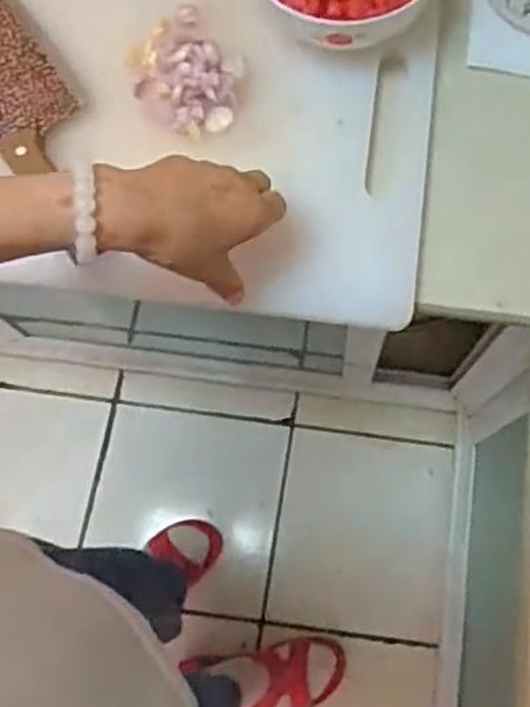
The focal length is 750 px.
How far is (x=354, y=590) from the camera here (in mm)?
1206

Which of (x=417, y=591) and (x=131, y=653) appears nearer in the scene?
(x=131, y=653)

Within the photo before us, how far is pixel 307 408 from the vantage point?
1.244 metres

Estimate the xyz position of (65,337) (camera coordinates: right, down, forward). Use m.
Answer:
(-0.310, -0.030, 1.228)

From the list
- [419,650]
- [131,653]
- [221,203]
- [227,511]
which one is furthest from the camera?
[227,511]

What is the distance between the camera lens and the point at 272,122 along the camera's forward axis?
557mm

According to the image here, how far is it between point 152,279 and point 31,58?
209 mm

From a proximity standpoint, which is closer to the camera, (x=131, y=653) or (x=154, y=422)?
(x=131, y=653)

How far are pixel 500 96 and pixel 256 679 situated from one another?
2.937 ft

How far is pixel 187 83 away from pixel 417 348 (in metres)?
0.632

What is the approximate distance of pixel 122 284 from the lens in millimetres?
531

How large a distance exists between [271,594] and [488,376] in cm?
48.6

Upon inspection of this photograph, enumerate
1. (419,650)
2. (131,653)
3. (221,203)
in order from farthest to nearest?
(419,650), (131,653), (221,203)

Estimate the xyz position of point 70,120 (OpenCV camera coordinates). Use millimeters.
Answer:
(-141, -171, 552)

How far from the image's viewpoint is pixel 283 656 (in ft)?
3.748

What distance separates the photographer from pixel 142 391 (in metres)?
1.280

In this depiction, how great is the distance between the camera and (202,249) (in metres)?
0.428

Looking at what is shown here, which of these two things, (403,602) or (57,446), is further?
(57,446)

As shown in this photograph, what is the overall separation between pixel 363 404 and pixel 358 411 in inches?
0.64

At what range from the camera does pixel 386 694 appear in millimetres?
1150

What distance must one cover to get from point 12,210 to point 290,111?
0.254 meters

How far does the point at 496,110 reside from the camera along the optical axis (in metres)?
0.574

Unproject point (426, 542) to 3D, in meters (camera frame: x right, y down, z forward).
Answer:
(0.255, 0.293, 1.193)
